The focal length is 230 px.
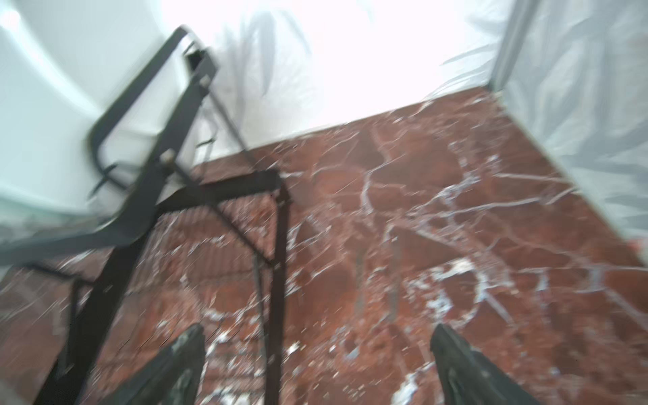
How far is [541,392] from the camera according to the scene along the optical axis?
0.22 meters

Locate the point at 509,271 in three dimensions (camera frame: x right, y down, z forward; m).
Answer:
(0.235, 0.077, 0.277)

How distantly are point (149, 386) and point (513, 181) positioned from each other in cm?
44.1

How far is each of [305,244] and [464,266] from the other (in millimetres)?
222

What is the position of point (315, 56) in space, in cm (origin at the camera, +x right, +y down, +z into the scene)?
(-0.2, -26.6, 44.1)

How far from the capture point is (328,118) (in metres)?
0.53

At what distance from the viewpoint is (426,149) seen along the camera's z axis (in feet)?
1.34

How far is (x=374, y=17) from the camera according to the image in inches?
15.72

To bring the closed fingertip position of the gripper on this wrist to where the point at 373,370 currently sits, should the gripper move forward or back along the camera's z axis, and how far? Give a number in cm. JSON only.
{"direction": "forward", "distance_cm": 16.4}

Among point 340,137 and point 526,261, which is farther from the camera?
point 340,137

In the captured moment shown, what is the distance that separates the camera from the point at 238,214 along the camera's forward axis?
0.44 m

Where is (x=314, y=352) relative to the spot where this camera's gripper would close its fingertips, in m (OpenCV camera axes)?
(-0.003, 0.122, 0.188)

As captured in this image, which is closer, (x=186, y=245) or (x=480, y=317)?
(x=480, y=317)

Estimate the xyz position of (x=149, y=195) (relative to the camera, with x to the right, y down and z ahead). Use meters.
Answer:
(-0.104, -0.005, 0.142)

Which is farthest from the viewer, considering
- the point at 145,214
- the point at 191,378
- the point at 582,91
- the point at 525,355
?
the point at 582,91

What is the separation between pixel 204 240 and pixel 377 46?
0.47 m

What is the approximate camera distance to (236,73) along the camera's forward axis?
17.93 inches

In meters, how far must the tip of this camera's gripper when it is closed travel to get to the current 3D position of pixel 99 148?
0.15

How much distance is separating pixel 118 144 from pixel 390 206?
331 mm

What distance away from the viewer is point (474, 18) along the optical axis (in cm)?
40.6

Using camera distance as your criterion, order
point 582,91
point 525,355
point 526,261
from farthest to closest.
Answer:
point 582,91, point 526,261, point 525,355

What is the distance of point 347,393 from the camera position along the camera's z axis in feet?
0.83

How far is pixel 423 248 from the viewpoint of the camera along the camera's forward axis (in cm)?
31.7

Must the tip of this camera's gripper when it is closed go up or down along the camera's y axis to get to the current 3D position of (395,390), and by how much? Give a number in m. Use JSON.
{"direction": "down", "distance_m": 0.137}

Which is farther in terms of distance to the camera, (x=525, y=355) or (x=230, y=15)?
(x=230, y=15)

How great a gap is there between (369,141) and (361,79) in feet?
0.42

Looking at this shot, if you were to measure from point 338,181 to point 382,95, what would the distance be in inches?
8.98
